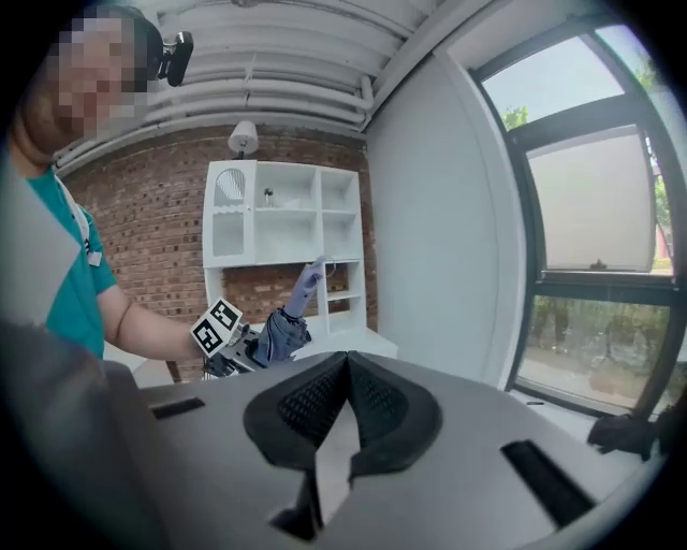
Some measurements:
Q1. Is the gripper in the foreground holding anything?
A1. No, the black jaws in the foreground don't appear to be holding anything.

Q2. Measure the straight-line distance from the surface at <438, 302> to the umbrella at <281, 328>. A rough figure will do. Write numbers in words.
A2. Ninety-seven centimetres

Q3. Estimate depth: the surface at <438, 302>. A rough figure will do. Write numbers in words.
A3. Ninety-four centimetres

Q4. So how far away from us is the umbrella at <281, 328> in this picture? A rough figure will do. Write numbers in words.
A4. Twenty-six centimetres

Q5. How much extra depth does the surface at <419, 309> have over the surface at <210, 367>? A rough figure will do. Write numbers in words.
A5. Eighty-five centimetres

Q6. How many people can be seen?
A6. One person

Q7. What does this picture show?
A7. A fisheye view over a gripper shows a person in a teal shirt, a folded umbrella, a white cabinet against a brick wall, and a large window.

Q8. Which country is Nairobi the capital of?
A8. Kenya

